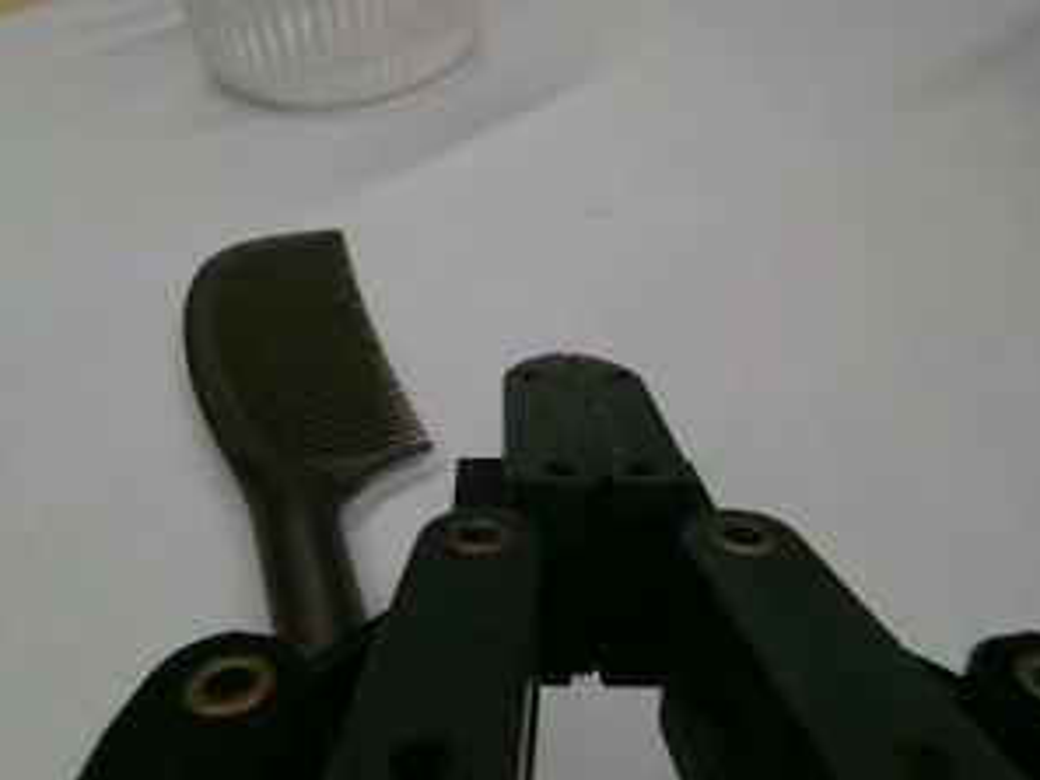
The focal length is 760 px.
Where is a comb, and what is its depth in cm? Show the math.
Pixel: (309, 417)
Opposite edges: (230, 463), (406, 405)
Size in pixels = sqrt((406 - 230)^2 + (463 - 405)^2) = 185 px
Physical size ≈ 4.6 cm
Depth = focal length * physical size / size in pixels = 760 * 4.6 / 185 = 18.9 cm
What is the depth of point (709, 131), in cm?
30.5
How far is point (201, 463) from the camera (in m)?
0.189
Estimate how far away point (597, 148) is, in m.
0.294
